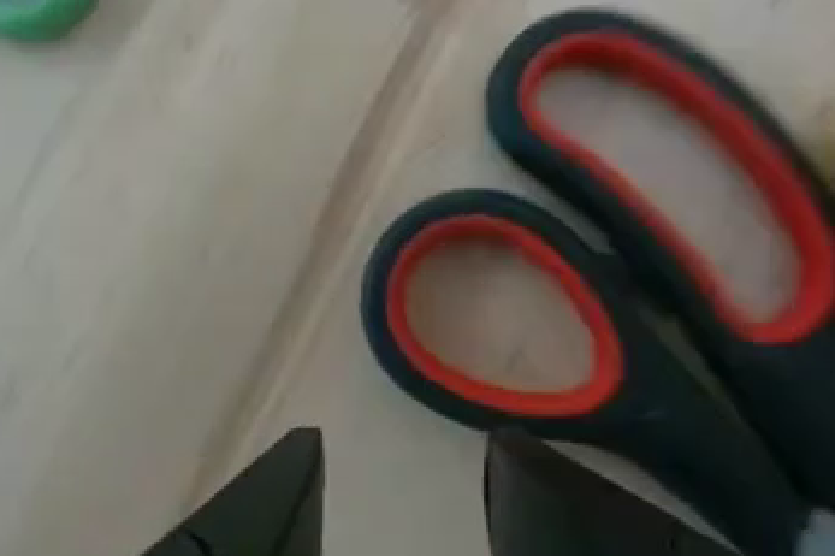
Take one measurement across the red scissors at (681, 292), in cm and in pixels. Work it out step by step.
True size ~ 6.1 cm
Endpoints: (610, 449), (766, 110)
Apparent size = sqrt((766 - 610)**2 + (449 - 110)**2) = 373 px
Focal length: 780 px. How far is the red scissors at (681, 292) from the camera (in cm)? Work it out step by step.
Depth = focal length * true size / apparent size = 780 * 6.1 / 373 = 12.8 cm
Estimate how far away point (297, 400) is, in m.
0.145
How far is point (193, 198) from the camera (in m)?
0.146
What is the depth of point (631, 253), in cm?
12.7
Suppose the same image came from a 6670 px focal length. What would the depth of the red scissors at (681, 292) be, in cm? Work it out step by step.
Depth = focal length * true size / apparent size = 6670 * 6.1 / 373 = 109.1 cm
